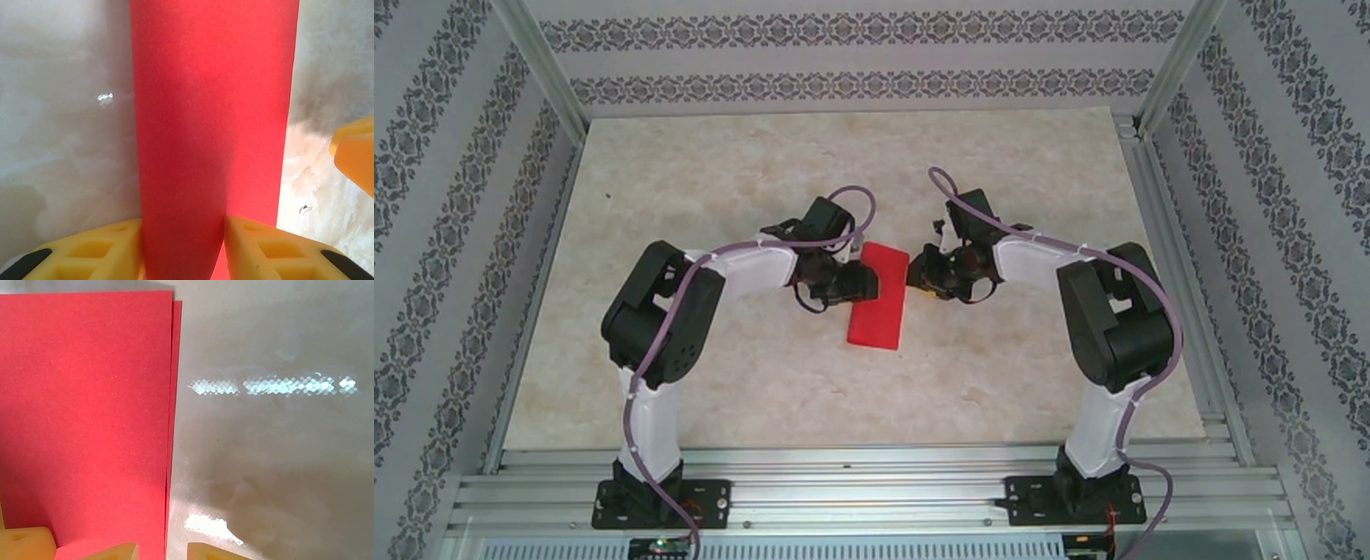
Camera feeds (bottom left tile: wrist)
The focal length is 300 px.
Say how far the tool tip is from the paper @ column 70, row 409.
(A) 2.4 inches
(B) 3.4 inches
(A)
